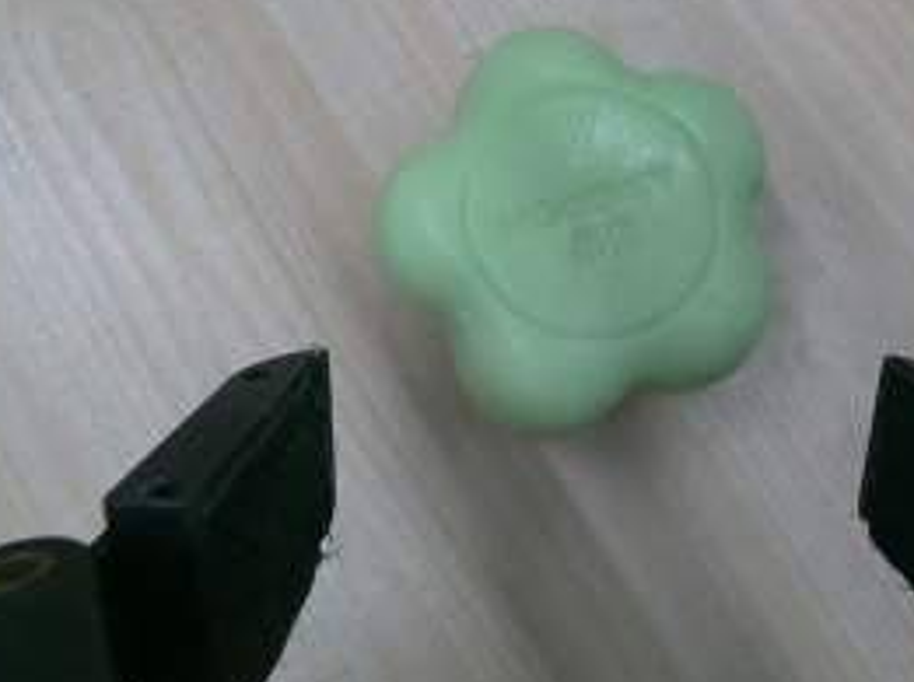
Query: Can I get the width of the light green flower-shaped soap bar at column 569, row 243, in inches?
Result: Approximately 2.3 in.
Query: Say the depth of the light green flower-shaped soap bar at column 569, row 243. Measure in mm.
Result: Approximately 115 mm.
